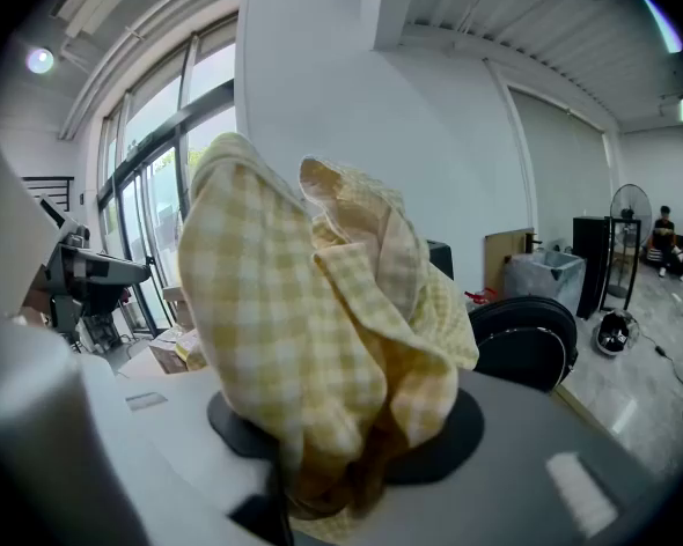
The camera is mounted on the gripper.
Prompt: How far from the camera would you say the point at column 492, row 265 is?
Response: Roughly 45.7 inches

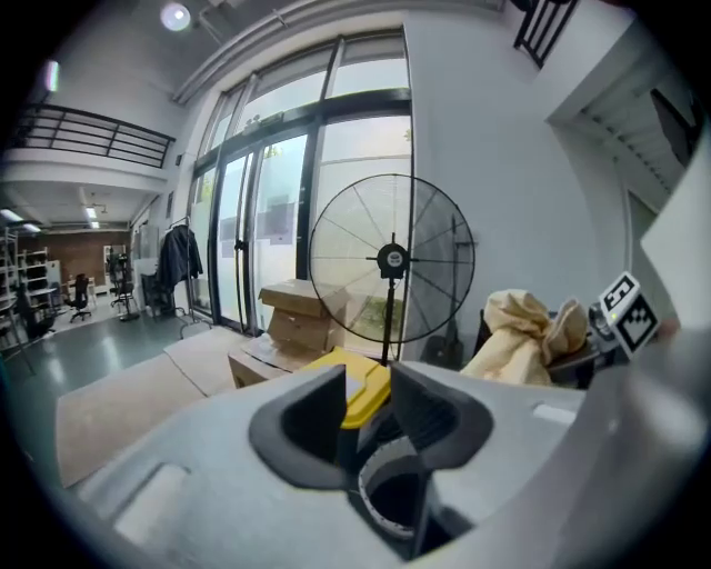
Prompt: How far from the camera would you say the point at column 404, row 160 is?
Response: Roughly 48.4 inches

